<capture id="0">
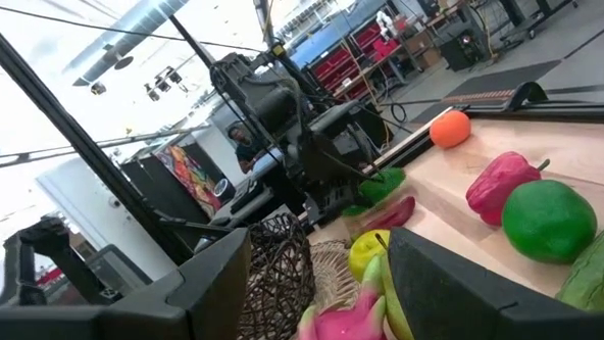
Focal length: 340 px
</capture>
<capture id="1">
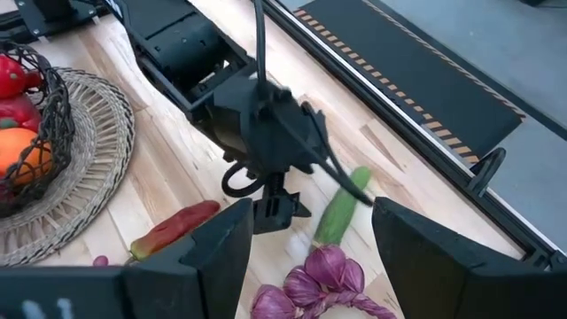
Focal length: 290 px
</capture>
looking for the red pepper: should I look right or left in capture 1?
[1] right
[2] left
2
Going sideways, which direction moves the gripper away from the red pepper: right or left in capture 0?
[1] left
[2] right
1
